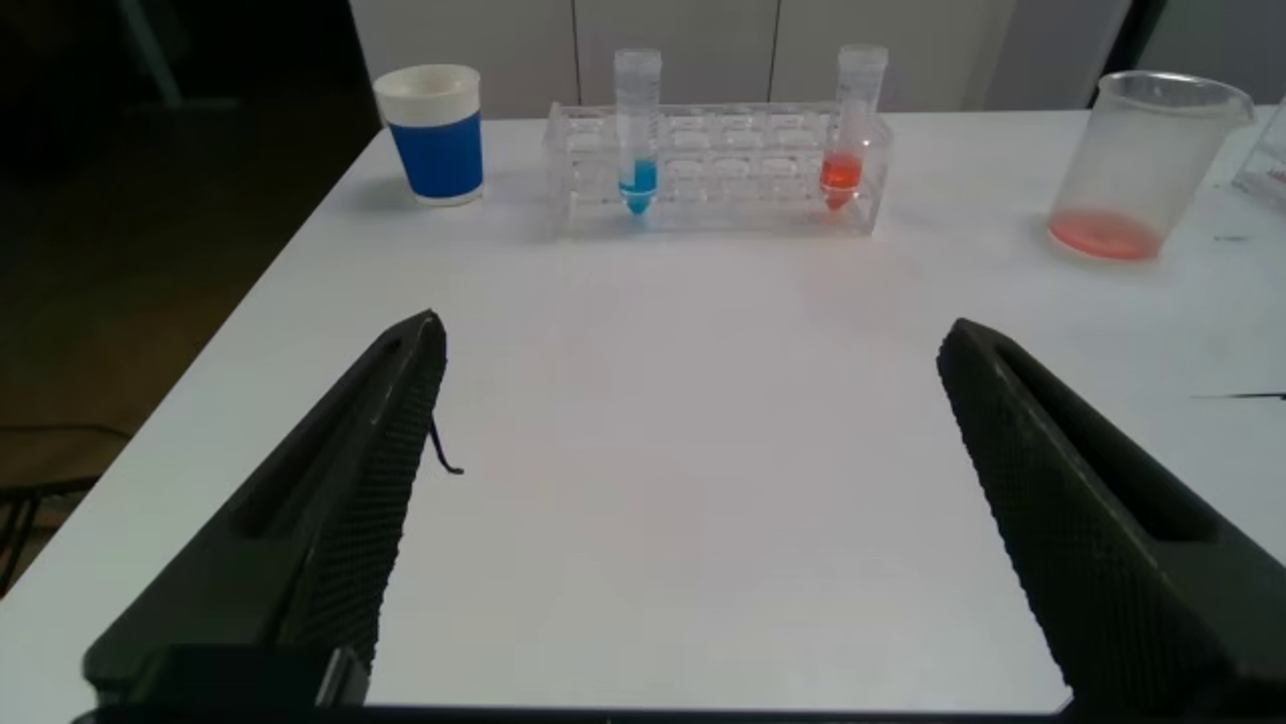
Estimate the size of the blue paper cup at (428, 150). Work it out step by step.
True span: about 10.7 cm
Endpoints: (426, 65), (430, 204)
Span in the image = sqrt((430 - 426)^2 + (204 - 65)^2) = 139 px
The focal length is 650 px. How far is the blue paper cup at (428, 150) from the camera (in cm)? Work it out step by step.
Distance = focal length * true span / span in the image = 650 * 10.7 / 139 = 50.0 cm
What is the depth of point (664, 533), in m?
0.289
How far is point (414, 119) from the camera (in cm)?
47.3
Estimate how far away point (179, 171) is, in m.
2.453
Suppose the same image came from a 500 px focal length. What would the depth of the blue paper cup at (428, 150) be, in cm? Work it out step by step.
Distance = focal length * true span / span in the image = 500 * 10.7 / 139 = 38.5 cm
